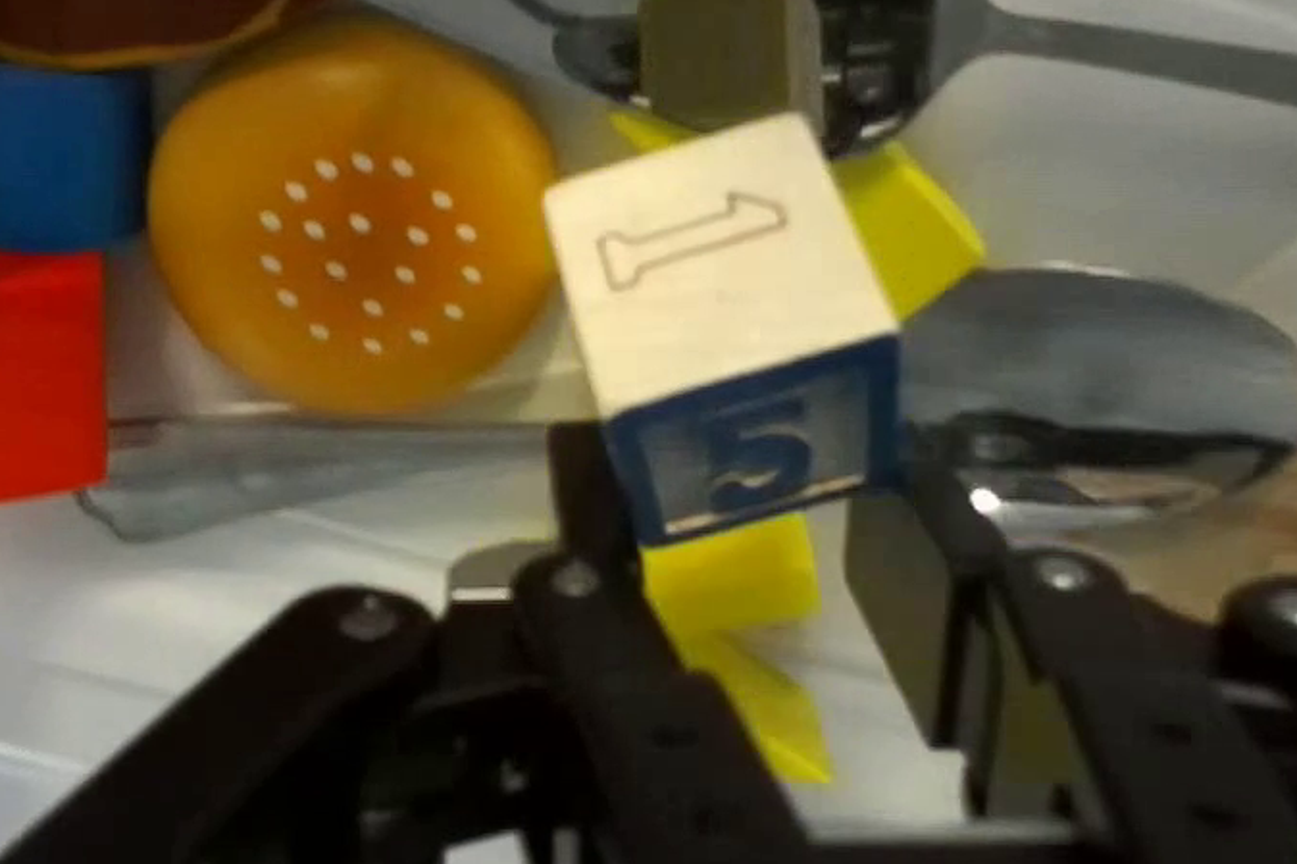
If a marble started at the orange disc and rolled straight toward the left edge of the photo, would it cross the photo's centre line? no
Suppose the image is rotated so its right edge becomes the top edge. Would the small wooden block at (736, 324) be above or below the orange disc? above
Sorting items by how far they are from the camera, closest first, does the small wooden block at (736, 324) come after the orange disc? no
